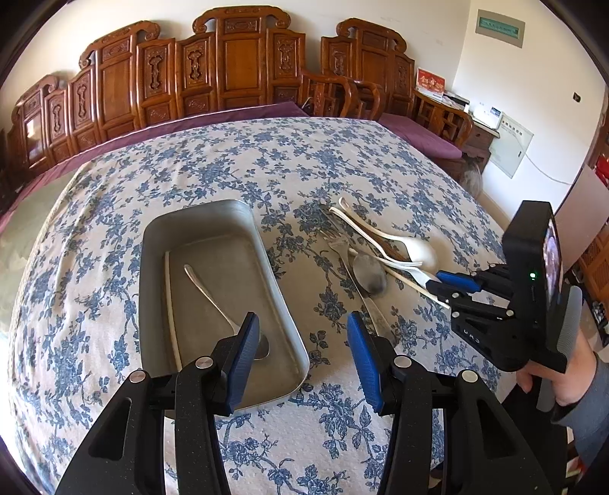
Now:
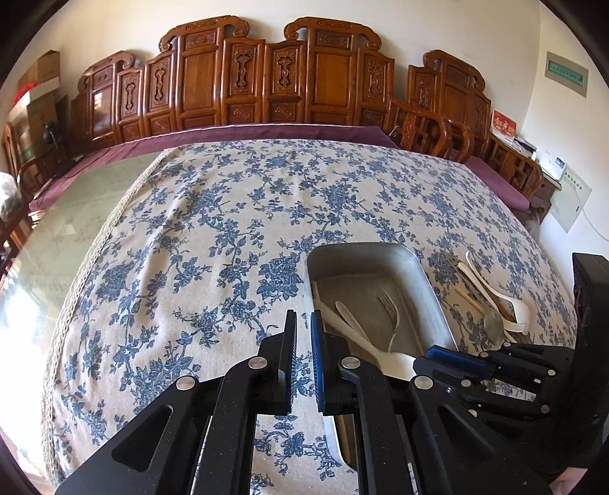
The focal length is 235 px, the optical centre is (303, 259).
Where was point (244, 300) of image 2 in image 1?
[119, 277]
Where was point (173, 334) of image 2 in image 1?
[74, 315]
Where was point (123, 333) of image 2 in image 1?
[46, 324]
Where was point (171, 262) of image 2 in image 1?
[75, 260]
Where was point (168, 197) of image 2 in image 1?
[78, 207]
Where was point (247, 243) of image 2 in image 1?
[127, 231]
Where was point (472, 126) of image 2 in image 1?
[394, 87]
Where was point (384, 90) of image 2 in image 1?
[296, 65]
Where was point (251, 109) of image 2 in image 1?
[166, 108]
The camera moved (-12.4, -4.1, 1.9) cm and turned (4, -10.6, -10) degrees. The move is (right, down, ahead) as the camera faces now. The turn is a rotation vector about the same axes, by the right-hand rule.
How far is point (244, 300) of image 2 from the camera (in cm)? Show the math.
In image 1: (119, 277)
Lens distortion: too large to triangulate
Depth ≈ 24.5 cm
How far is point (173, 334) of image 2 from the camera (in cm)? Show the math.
In image 1: (74, 315)
Lens distortion: too large to triangulate
Depth ≈ 20.6 cm
